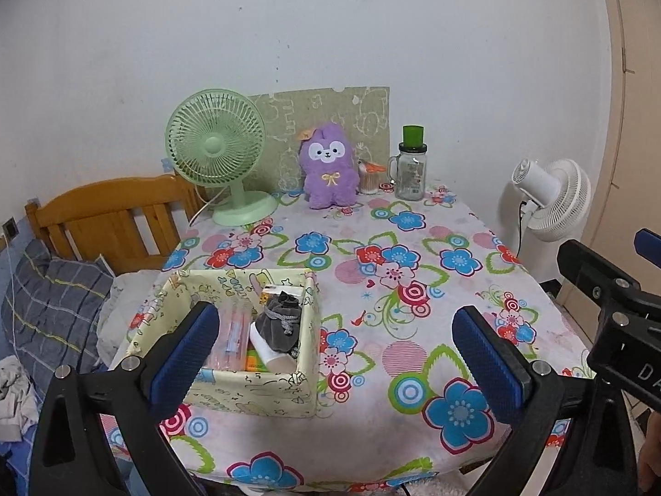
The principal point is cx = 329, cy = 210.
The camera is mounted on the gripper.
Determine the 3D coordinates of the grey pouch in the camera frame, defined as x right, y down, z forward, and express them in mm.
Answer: (-57, 105, 279)
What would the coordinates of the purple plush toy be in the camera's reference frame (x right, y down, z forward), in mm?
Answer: (-4, -116, 671)
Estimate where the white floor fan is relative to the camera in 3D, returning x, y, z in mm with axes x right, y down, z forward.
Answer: (702, -99, 669)
